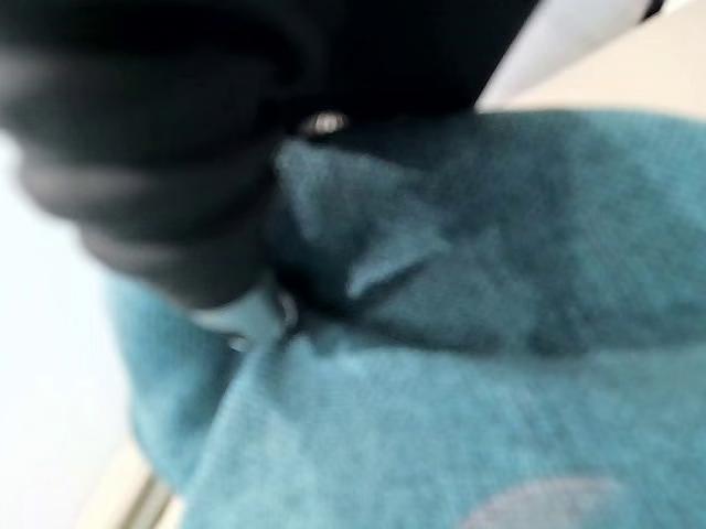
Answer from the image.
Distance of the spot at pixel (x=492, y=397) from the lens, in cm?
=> roughly 8.7 centimetres
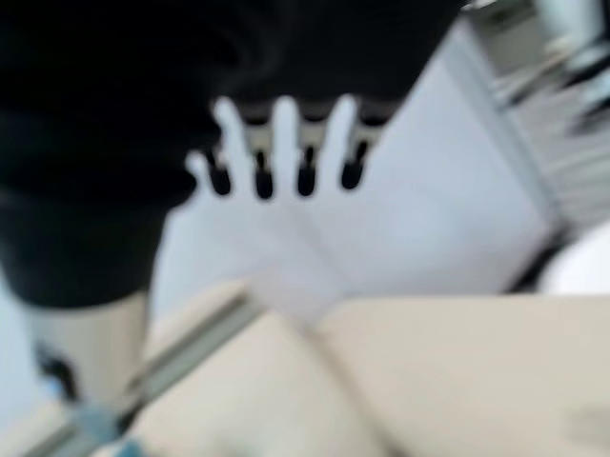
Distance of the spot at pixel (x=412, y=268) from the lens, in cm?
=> roughly 96.0 centimetres
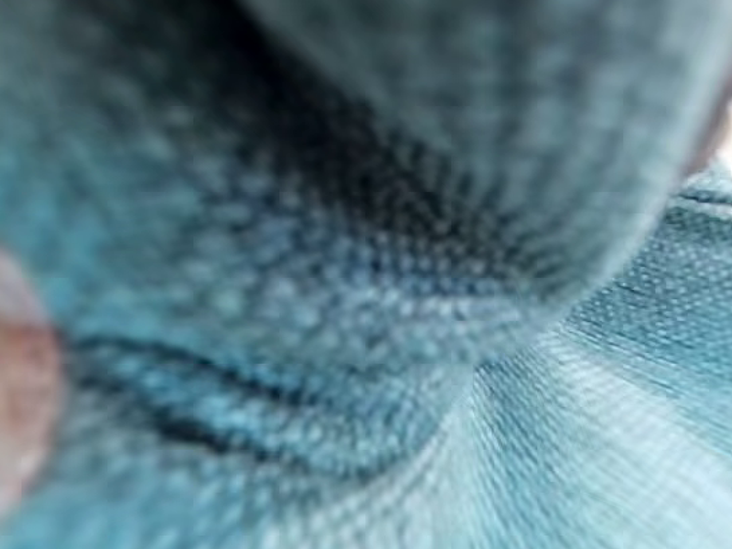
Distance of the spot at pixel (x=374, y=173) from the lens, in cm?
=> roughly 7.0 centimetres
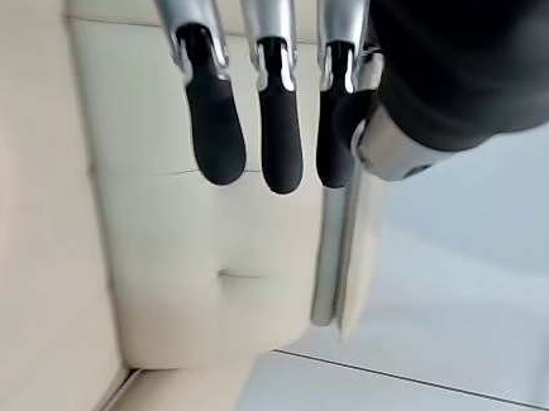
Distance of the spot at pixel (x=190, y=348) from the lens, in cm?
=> roughly 88.0 centimetres
